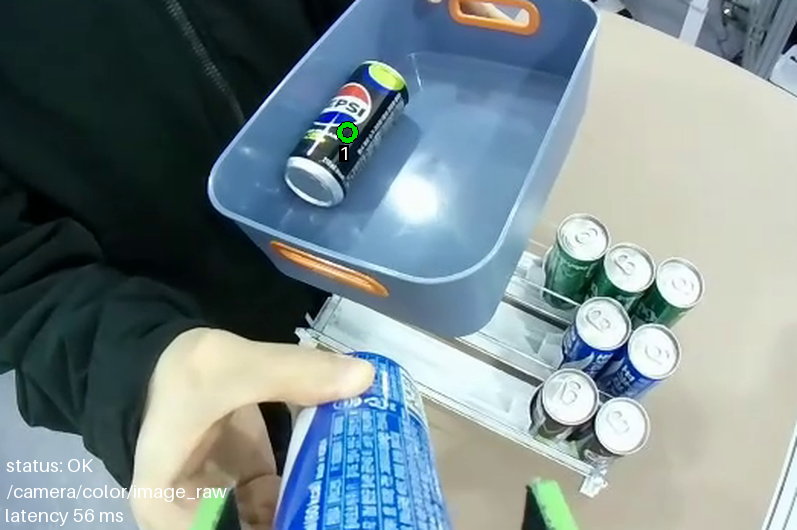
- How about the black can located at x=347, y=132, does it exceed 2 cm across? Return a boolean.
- True
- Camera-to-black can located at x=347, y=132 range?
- About 38.0 cm.
